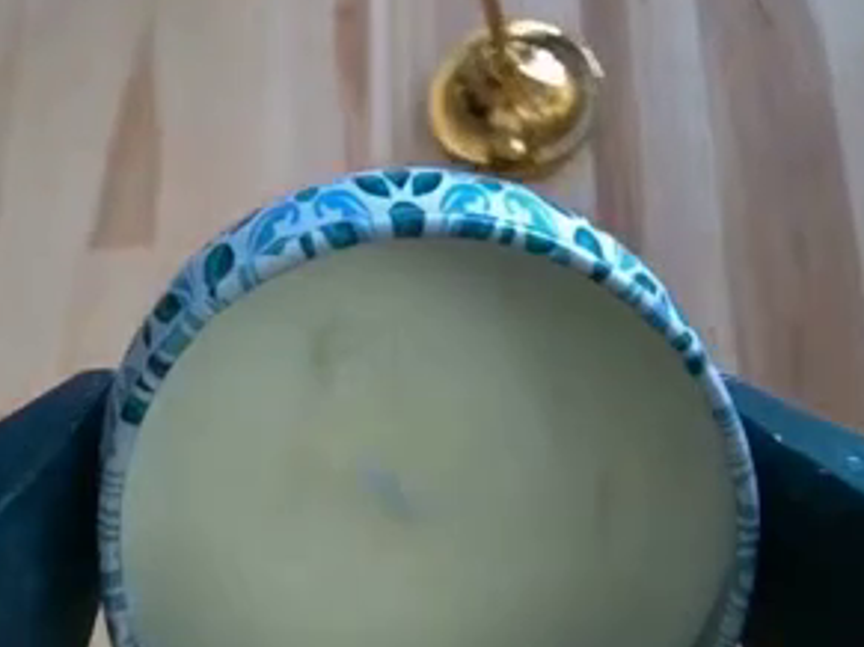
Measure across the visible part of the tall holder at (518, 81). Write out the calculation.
True size ≈ 5.7 cm
Opposite edges: (459, 47), (597, 82)
Size in the image = √((597 - 459)² + (82 - 47)²) = 142 px
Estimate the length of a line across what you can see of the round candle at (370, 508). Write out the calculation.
True size ≈ 5.5 cm
Opposite edges: (123, 508), (731, 508)
Size in the image = 731 - 123 = 608 px
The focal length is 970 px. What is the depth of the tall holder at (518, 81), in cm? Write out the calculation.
Distance from the camera = focal length × true size / size in the image = 970 × 5.7 / 142 = 38.9 cm
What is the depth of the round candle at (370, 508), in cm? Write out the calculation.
Distance from the camera = focal length × true size / size in the image = 970 × 5.5 / 608 = 8.8 cm
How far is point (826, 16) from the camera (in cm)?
36.3
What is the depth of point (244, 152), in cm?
41.7
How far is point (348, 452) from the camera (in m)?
0.094
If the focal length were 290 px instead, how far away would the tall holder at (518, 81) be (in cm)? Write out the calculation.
Distance from the camera = focal length × true size / size in the image = 290 × 5.7 / 142 = 11.6 cm
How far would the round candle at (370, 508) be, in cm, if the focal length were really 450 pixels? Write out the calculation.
Distance from the camera = focal length × true size / size in the image = 450 × 5.5 / 608 = 4.1 cm
